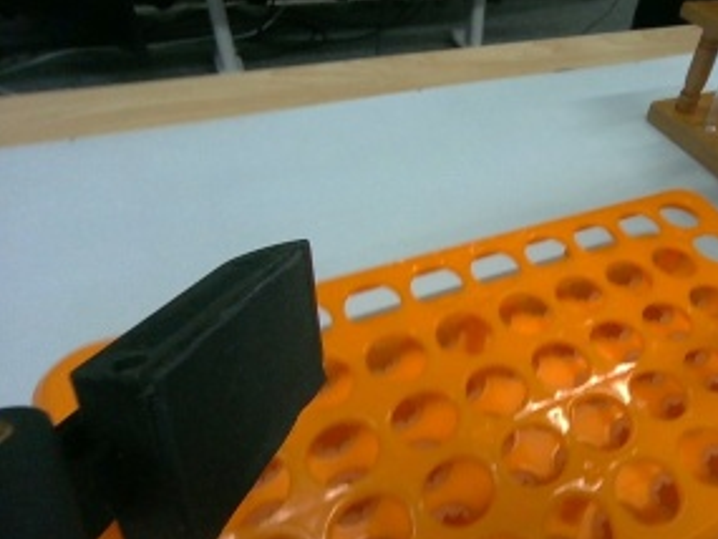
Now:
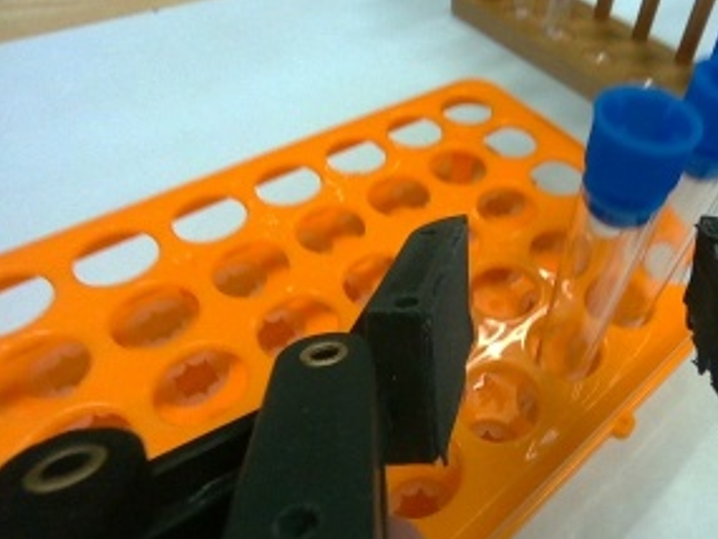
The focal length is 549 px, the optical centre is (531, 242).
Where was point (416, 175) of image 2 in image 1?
[642, 262]
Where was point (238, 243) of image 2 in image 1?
[515, 290]
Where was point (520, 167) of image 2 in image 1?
out of view
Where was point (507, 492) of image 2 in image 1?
[713, 523]
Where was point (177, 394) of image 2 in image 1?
[477, 391]
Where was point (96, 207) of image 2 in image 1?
[379, 238]
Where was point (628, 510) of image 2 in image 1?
out of view
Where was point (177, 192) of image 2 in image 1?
[473, 245]
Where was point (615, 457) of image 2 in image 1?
out of view
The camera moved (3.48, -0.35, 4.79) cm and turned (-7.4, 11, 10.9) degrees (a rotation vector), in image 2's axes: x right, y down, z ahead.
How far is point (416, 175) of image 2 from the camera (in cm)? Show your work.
In image 1: (642, 262)
Lens distortion: small
Without the rotation = (642, 262) rotated by (7.4, -11, -10.9) degrees = (531, 180)
Parallax in x = 531 - 416 = 115 px
Pixels from centre = 531 - 531 = 0 px
Depth = (focal length * move right - pixels from centre * move ahead) / parallax = (549 * 3.48 - 0 * 4.79) / 115 = (1910.52 - 0) / 115 = 1910.52 / 115 = 16.6 cm
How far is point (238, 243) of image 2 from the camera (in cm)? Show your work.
In image 1: (515, 290)
Lens distortion: small
Without the rotation = (515, 290) rotated by (7.4, -11, -10.9) degrees = (411, 232)
Parallax in x = 411 - 238 = 173 px
Pixels from centre = 411 - 531 = -120 px
Depth = (focal length * move right - pixels from centre * move ahead) / parallax = (549 * 3.48 - (-120) * 4.79) / 173 = (1910.52 - (-574.8)) / 173 = 2485.32 / 173 = 14.4 cm
